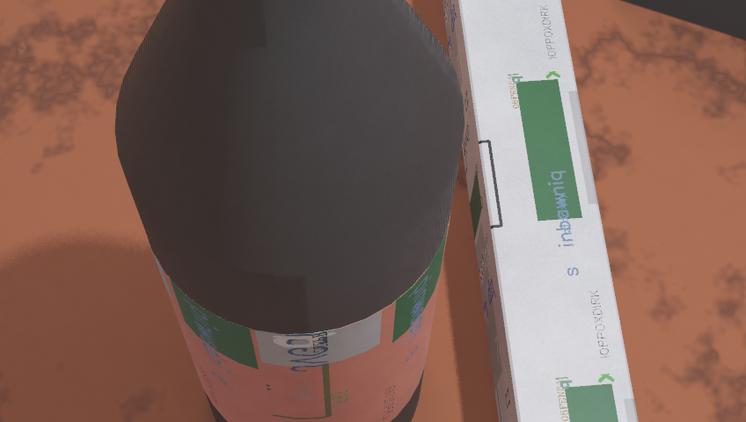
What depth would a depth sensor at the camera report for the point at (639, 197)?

18.4 in

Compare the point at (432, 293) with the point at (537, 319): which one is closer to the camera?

the point at (432, 293)

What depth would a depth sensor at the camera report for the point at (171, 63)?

9.1 in

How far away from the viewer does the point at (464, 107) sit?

18.0 in

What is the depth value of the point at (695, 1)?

19.2 in

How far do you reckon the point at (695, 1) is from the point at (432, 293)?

9.0 in

